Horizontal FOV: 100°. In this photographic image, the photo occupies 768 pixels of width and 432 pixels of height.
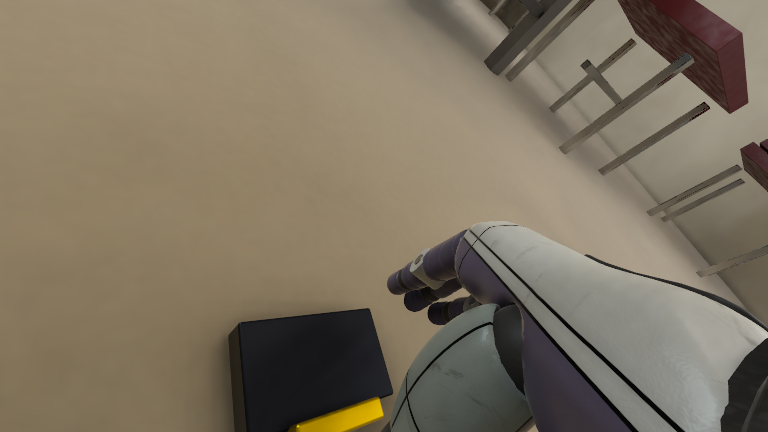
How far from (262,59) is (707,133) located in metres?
3.069

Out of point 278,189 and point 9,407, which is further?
point 278,189

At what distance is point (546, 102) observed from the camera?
1.831 metres

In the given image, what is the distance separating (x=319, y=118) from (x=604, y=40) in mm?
3430

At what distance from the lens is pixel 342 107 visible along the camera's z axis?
1.412ft

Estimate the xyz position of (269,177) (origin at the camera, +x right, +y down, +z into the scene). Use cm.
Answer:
(-10.1, -3.4, 28.5)

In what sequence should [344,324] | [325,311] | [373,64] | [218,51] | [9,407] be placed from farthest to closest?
[373,64] > [218,51] > [325,311] > [344,324] > [9,407]

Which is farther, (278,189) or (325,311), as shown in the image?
(278,189)

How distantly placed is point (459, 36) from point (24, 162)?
1.426 m

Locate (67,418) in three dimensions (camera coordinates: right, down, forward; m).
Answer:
(-0.137, 0.088, 0.140)

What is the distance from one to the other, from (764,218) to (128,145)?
312.6 cm

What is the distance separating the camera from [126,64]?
262 mm

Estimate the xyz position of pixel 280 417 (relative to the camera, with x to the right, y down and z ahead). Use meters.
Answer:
(-0.054, 0.105, 0.168)

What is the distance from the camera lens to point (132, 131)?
232mm

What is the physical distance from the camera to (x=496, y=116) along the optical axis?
922 mm

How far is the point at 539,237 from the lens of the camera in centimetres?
10.2

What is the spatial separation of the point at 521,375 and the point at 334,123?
1.212 ft

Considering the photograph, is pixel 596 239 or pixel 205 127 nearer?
pixel 205 127

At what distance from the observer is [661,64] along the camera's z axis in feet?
8.158

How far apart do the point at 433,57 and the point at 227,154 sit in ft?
2.474

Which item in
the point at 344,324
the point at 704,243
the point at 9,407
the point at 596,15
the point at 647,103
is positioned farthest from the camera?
the point at 596,15

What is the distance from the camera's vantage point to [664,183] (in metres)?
2.405

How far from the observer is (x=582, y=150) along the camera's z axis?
1604mm
